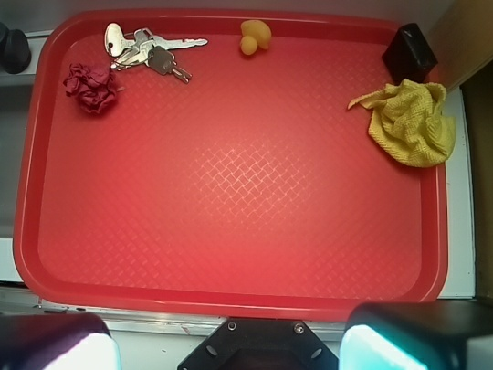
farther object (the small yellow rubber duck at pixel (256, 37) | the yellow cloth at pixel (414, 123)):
the small yellow rubber duck
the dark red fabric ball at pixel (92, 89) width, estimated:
5.7 centimetres
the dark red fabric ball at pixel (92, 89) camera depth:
29.6 centimetres
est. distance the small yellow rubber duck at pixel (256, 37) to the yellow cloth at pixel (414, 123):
17.4 centimetres
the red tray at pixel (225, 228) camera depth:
29.6 centimetres
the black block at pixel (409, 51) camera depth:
26.9 centimetres
